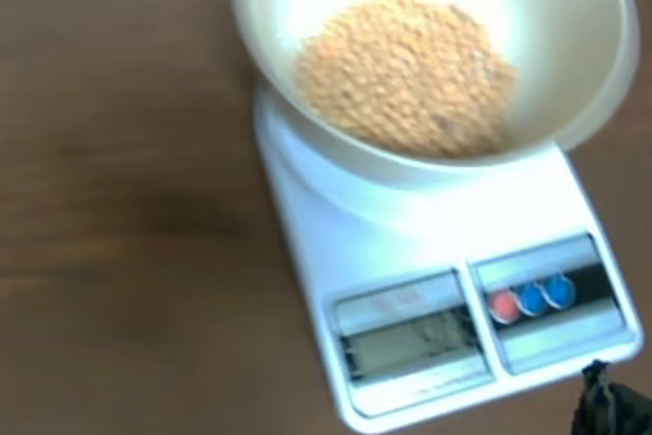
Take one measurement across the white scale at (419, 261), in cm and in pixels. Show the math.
Real size ≈ 15.4 cm
Opposite edges: (297, 268), (579, 183)
Size in the image = sqrt((579 - 297)^2 + (268 - 183)^2) = 295 px
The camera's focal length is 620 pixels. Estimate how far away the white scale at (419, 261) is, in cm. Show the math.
Distance from the camera = focal length * real size / size in the image = 620 * 15.4 / 295 = 32.4 cm
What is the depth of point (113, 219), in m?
0.325
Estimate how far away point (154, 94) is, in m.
0.355
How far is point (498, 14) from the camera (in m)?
0.323
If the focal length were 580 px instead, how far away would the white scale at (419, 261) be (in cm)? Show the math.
Distance from the camera = focal length * real size / size in the image = 580 * 15.4 / 295 = 30.3 cm
